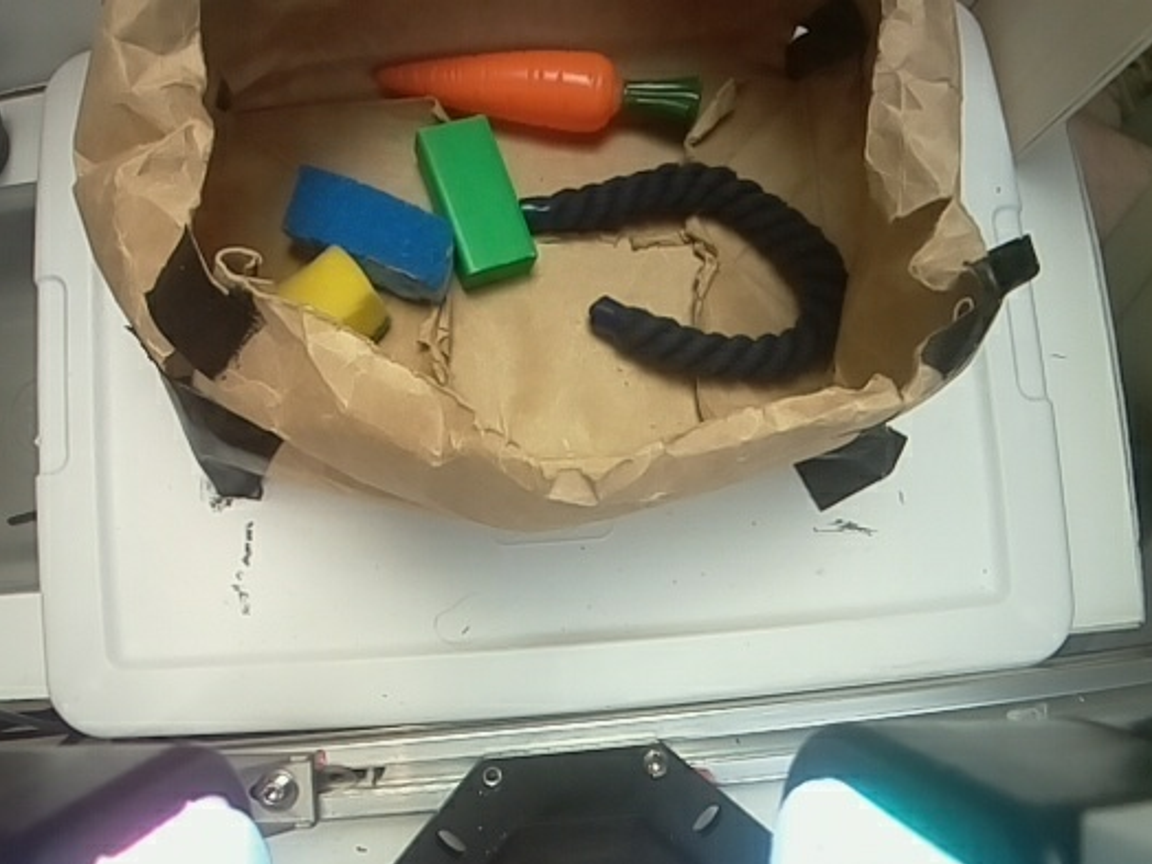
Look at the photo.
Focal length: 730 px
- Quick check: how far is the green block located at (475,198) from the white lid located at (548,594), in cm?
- 15.7 centimetres
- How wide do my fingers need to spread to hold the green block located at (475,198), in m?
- 0.030 metres
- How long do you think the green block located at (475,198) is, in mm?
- 67 millimetres
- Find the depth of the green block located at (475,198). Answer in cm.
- 28.0 centimetres
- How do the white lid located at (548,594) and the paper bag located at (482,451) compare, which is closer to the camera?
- the paper bag
